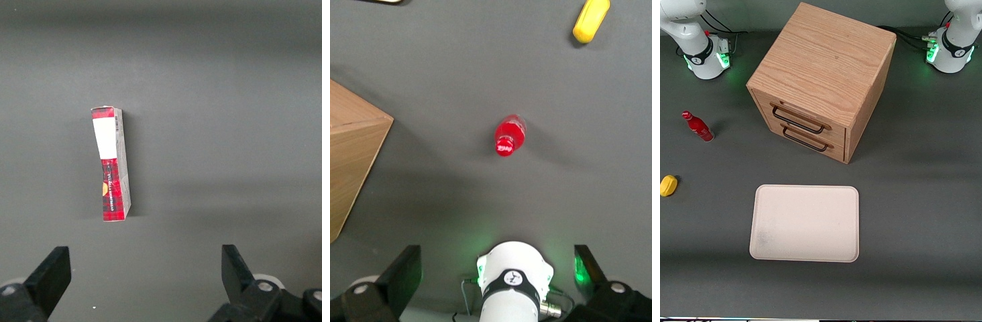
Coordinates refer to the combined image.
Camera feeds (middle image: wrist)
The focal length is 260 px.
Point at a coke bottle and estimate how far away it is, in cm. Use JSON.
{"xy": [509, 135], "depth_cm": 40.8}
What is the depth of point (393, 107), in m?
0.55
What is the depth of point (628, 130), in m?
0.53
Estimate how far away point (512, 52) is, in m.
0.50
